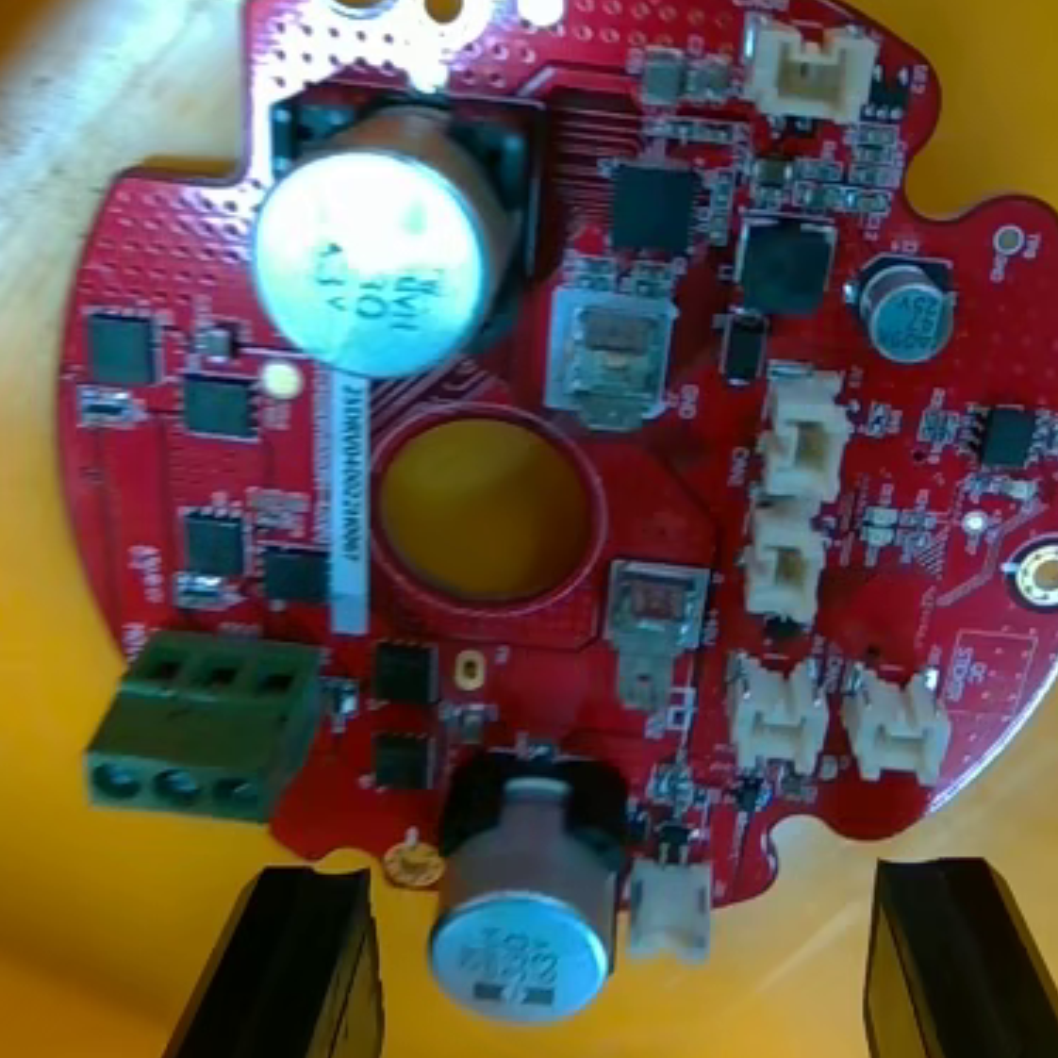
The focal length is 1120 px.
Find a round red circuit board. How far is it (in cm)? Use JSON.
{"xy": [697, 434], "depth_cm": 9.1}
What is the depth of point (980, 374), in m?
0.09
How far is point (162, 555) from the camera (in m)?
0.10
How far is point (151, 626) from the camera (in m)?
0.10
